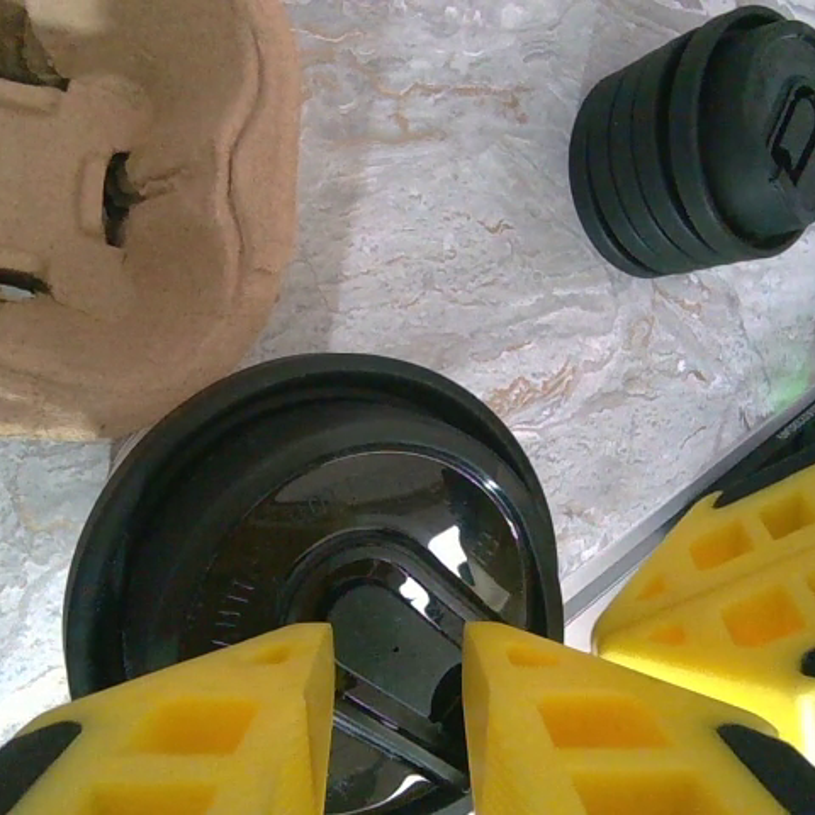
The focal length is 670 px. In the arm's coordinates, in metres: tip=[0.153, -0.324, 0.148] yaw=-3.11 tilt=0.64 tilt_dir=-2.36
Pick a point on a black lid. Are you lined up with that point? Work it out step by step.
Black lid: at (348, 491)
Spot straight below the gripper: (369, 637)
Gap right in the picture ≈ -0.003 m
Gap up in the picture ≈ 0.023 m
Picture right, in the arm's axes = (cos(yaw), sin(yaw)) = (cos(-3.11), sin(-3.11)) = (-1.000, -0.032)
Picture up, in the arm's axes = (-sin(yaw), cos(yaw)) = (0.032, -1.000)
Move = gap right * picture right + gap up * picture up = -0.003 * (-1.000, -0.032) + 0.023 * (0.032, -1.000) = (0.004, -0.023) m
Goal = tip + move = (0.153, -0.324) + (0.004, -0.023) = (0.157, -0.347) m
Length of the move = sqrt(0.004^2 + (-0.023)^2) = 0.023 m
Lined up (within 0.02 m)? 0.023 >= 0.02, so no
